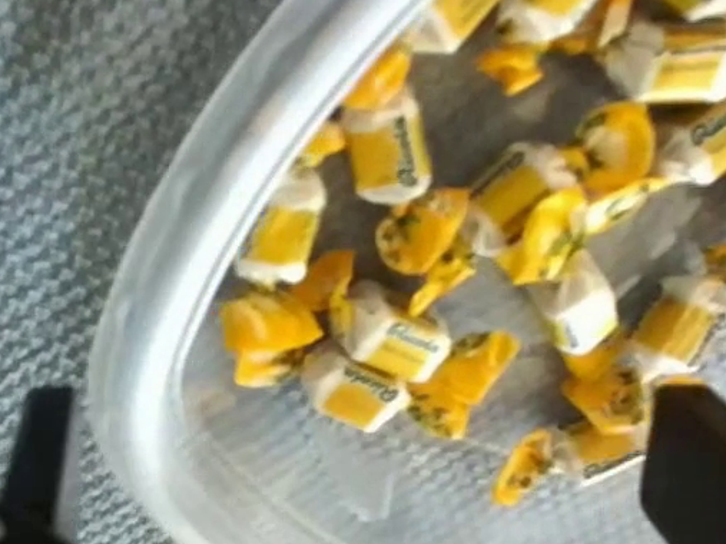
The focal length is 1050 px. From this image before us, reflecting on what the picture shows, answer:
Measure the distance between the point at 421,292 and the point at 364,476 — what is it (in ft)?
0.17

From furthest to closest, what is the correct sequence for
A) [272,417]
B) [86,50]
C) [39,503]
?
[272,417] > [86,50] > [39,503]

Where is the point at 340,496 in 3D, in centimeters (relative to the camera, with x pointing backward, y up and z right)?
(-24.8, -5.3, -0.6)

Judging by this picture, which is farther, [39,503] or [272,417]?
[272,417]

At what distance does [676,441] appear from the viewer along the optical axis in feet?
0.53

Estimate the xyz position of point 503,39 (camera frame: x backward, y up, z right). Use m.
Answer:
(-0.208, 0.044, 0.025)

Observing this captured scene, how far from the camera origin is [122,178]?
0.679 ft

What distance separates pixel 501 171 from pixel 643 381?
0.06 meters

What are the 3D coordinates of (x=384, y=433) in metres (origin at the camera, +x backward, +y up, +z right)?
(-0.246, -0.037, 0.005)

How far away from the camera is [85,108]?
0.654 ft

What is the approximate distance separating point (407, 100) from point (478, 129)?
0.02m

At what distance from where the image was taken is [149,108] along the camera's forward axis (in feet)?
0.66

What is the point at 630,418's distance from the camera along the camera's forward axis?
244 millimetres

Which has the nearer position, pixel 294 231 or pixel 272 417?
pixel 294 231

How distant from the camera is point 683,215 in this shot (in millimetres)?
239

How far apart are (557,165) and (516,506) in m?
0.09

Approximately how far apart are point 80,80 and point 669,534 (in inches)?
5.04

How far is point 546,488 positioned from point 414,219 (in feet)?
0.28

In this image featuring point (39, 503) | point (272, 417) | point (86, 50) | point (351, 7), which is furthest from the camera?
point (272, 417)

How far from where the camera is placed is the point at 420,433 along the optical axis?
249mm

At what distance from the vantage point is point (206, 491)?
22.0 cm

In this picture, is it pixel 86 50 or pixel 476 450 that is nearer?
pixel 86 50

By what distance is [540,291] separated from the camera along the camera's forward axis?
225 mm
